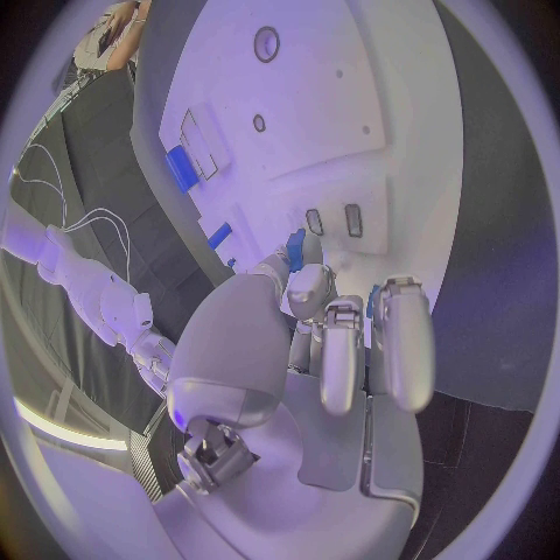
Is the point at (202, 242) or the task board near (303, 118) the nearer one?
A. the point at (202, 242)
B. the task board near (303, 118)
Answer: B
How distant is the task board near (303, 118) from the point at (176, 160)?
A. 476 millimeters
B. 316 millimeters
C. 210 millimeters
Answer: C
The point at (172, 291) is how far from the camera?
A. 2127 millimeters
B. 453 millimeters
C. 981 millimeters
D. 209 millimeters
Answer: C
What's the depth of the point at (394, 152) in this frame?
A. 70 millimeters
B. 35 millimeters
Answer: A
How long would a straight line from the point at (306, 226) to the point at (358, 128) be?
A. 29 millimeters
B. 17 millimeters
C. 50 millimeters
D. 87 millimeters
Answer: D
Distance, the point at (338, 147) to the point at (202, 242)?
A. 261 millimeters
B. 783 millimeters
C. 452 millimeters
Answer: C
